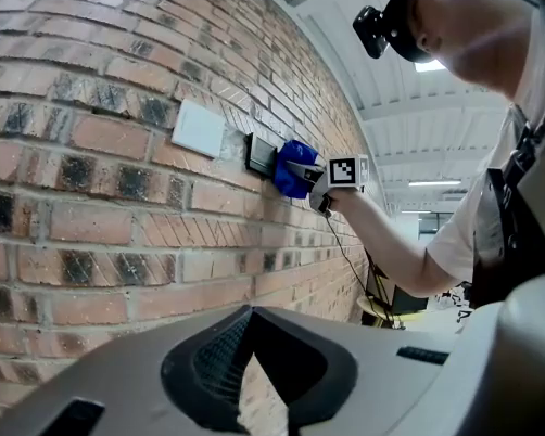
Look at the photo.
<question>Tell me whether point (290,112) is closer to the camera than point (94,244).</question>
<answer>no</answer>
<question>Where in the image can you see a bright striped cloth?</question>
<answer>bright striped cloth not found</answer>
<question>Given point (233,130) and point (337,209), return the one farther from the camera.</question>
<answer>point (337,209)</answer>
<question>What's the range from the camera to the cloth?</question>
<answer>42.6 cm</answer>
